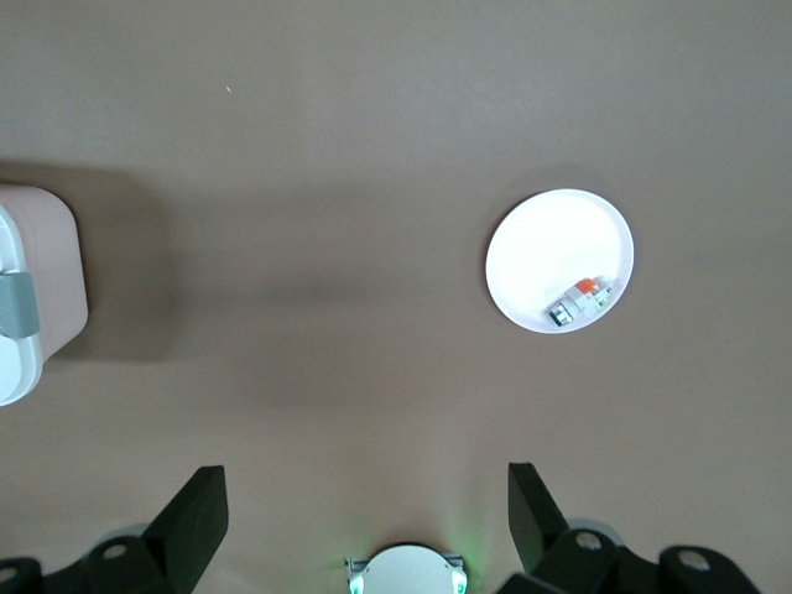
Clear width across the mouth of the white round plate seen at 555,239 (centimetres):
17.4 cm
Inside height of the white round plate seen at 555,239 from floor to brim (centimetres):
1.2 cm
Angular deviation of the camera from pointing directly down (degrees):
18 deg
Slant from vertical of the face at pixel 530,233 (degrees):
88 deg
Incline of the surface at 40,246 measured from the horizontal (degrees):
79 deg
